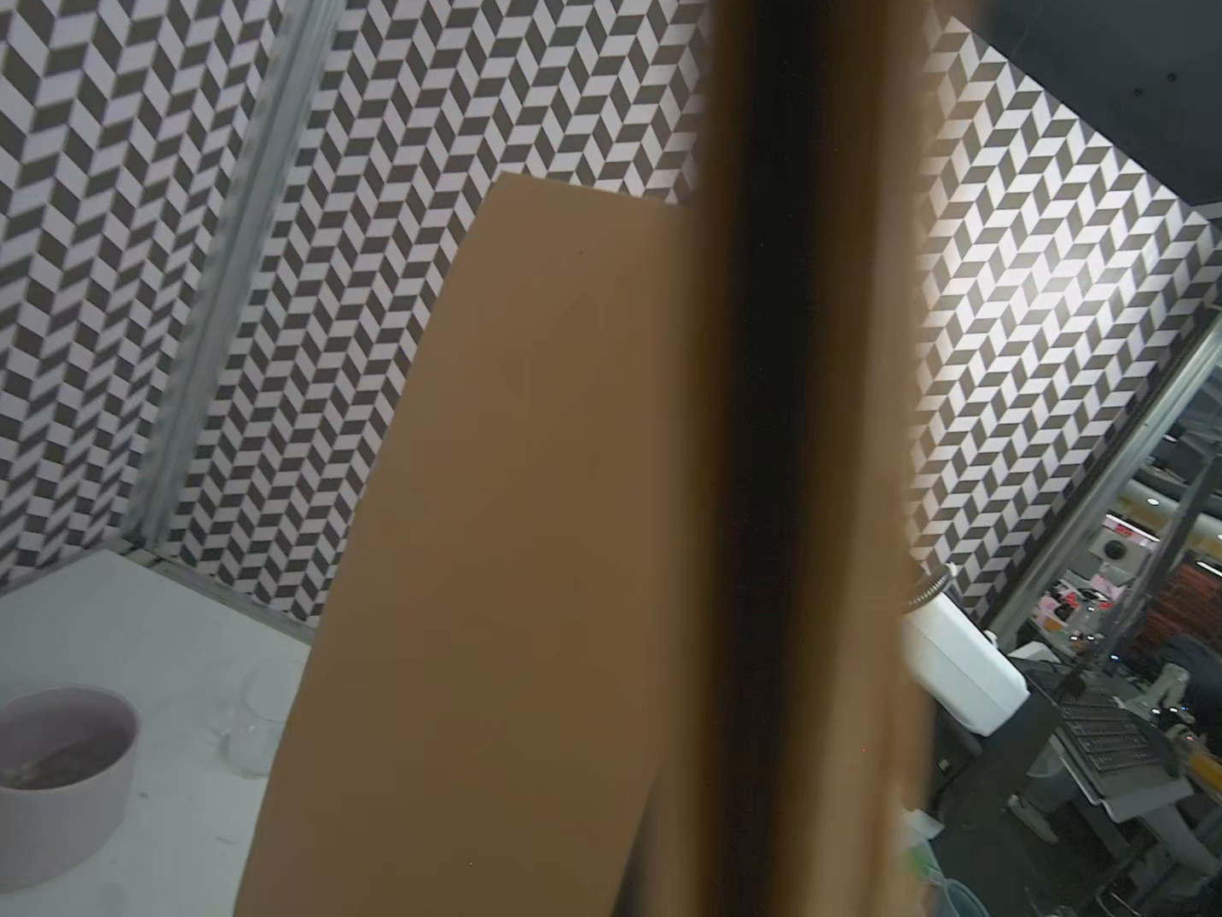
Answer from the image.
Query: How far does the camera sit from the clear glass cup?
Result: 51.9 centimetres
